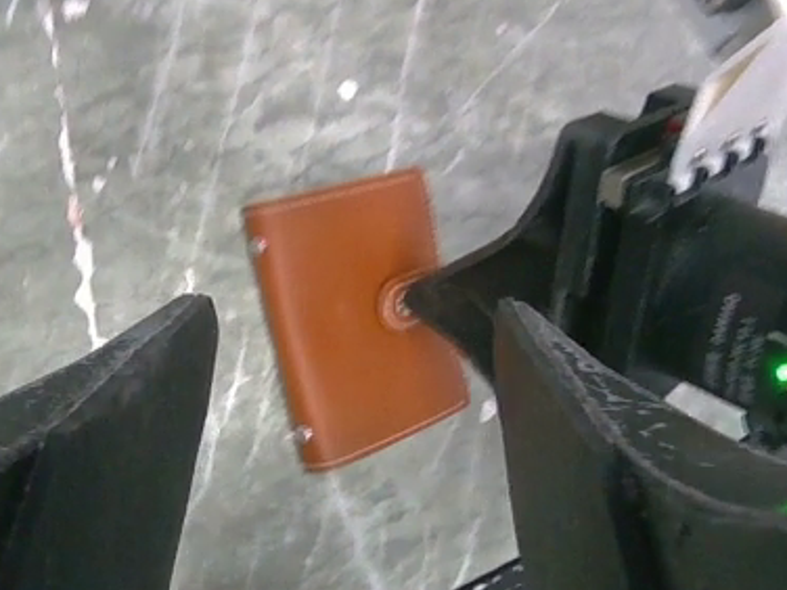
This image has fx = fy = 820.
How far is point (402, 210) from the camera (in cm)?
33.4
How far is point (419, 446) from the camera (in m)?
0.355
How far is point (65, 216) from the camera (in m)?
0.272
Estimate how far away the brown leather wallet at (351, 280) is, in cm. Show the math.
Actual size ≈ 10.3 cm
Edge pixels: (330, 187), (388, 444)
Size in pixels = √((388 − 330)² + (444 − 187)²) = 263 px
Depth = focal length × actual size ÷ size in pixels = 820 × 10.3 ÷ 263 = 32.1 cm
